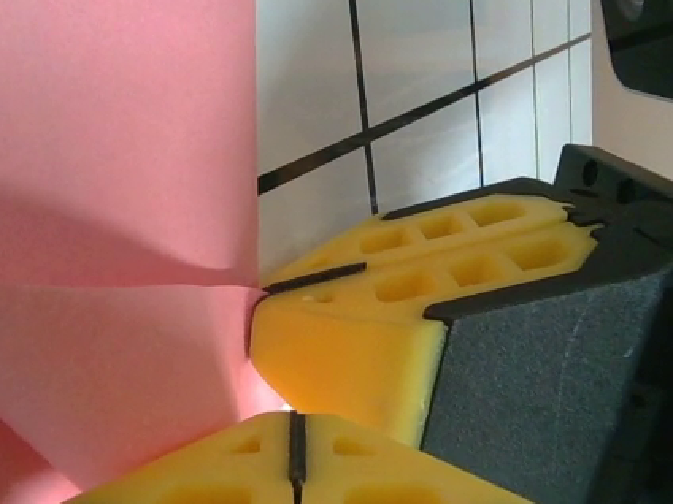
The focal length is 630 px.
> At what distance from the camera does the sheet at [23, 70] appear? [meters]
0.084 meters
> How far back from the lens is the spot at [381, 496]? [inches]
2.9 inches
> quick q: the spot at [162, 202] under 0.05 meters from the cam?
no
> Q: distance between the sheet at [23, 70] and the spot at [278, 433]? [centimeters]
6.1 centimeters
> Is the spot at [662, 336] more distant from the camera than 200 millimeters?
no
